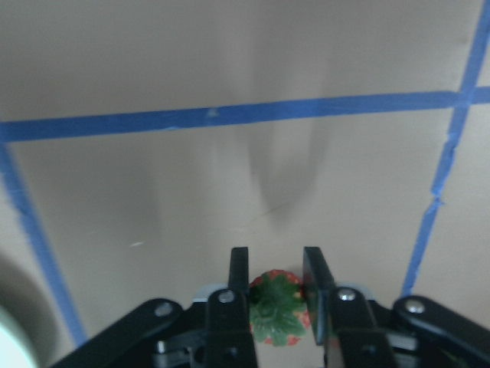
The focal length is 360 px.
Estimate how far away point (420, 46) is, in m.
0.176
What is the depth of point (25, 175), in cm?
17.1
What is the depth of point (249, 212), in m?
0.207
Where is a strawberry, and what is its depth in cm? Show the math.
Position in the image: (279, 320)
Endpoints: (280, 270), (280, 345)
Size in pixels = 345 - 270 = 75 px
True size ≈ 2.8 cm
Distance from the camera = focal length · true size / size in pixels = 360 · 2.8 / 75 = 13.4 cm
